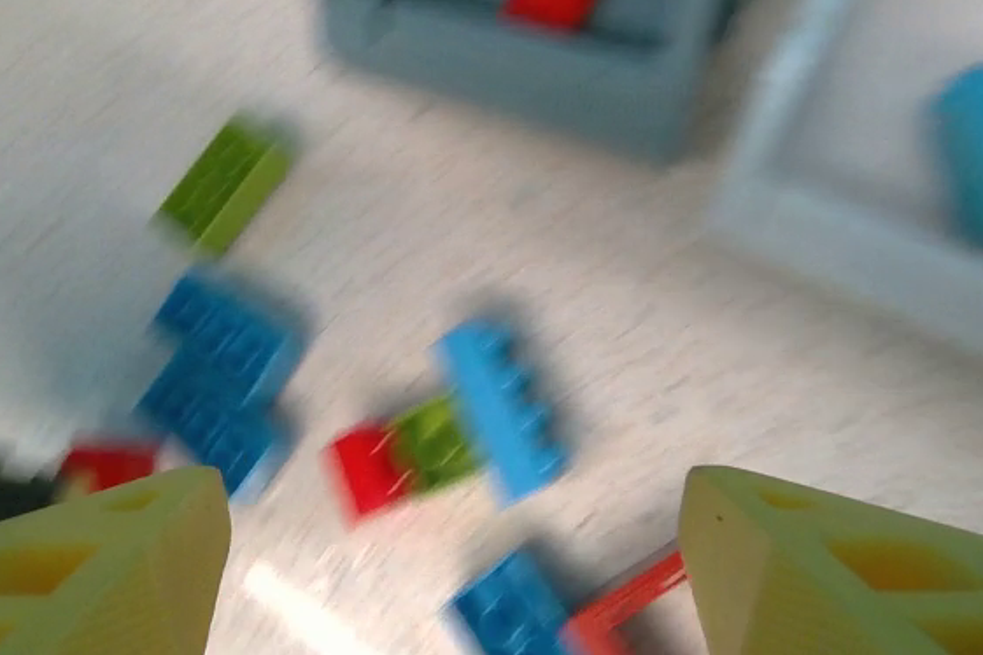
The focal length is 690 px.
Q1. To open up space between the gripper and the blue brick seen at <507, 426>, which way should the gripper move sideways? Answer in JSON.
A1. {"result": "left"}

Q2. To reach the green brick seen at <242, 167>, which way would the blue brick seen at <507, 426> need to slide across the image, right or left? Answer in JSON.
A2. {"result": "left"}

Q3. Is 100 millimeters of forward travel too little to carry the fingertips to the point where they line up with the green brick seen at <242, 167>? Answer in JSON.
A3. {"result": true}

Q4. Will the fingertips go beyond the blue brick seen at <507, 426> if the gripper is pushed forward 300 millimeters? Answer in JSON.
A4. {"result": true}

